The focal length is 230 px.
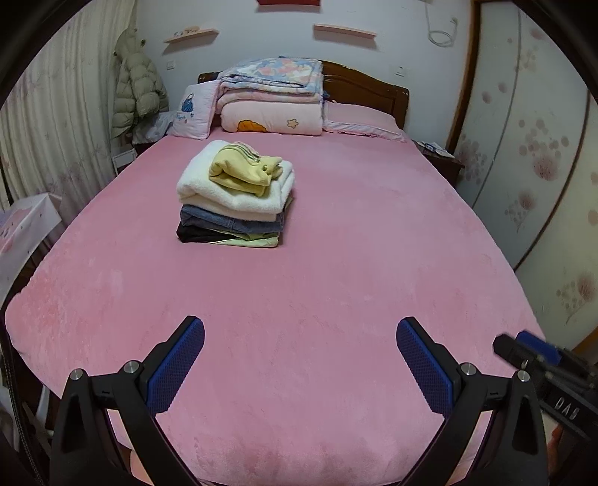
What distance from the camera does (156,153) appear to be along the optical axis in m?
1.015

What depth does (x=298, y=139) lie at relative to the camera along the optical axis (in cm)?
119.6

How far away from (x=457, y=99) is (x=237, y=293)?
242.3 cm

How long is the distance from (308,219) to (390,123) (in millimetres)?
1372

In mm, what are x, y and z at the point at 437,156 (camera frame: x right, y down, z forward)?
(1127, -772, 1467)

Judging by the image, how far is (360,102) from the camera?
150.7 cm

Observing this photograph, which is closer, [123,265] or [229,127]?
[123,265]

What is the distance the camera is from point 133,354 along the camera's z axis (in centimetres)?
32.2

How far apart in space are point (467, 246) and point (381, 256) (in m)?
0.372

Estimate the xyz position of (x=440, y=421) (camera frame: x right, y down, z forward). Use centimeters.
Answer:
(25.3, 29.3, 26.1)

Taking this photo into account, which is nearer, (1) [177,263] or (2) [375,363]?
(2) [375,363]

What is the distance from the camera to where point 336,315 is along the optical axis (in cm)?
42.9

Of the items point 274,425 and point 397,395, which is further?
point 397,395

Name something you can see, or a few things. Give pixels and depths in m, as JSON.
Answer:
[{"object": "puffy jacket", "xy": [138, 90], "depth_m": 1.040}, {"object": "nightstand", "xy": [439, 160], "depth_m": 1.470}, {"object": "pink bed", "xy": [336, 280], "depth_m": 0.495}, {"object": "wooden headboard", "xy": [366, 90], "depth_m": 1.436}]

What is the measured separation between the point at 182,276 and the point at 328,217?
0.433 m

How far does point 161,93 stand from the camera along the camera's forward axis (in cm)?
132.5

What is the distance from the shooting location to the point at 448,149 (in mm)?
1737

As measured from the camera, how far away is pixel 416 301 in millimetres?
464
